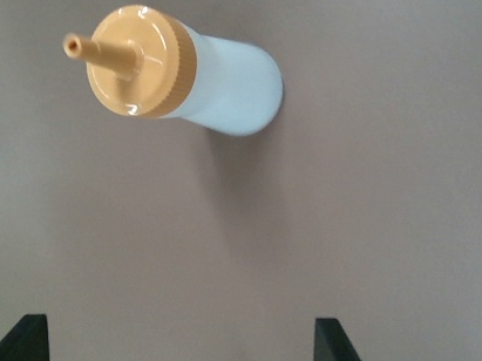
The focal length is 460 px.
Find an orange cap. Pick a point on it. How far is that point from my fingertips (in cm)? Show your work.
Where the fingertips would meet: at (185, 326), depth ≈ 16.4 cm
Orange cap: at (140, 56), depth ≈ 21.0 cm
Ahead = object depth − fingertip depth = 21.0 − 16.4 = 4.6 cm
Right of the fingertips ≈ -2.4 cm
Down from the fingertips ≈ -10.8 cm
Distance = √(ahead² + right² + down²) = √(4.6² + (-2.4)² + (-10.8)²) = 12.0 cm
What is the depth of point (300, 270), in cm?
35.0
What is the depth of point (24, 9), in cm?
44.2
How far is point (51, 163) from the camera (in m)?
0.44
